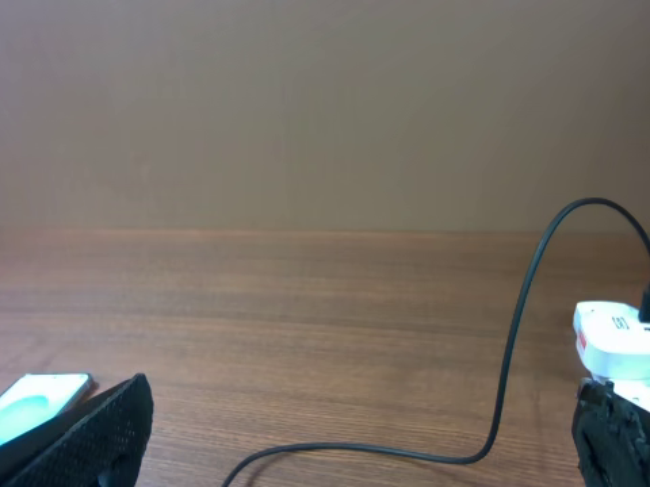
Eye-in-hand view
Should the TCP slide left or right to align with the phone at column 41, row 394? Left
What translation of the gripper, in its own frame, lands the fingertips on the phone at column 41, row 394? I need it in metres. Left: 0.271 meters / down: 0.195 meters / forward: 0.204 meters
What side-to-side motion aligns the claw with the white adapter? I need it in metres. Right: 0.183 meters
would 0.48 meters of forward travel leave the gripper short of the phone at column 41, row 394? No
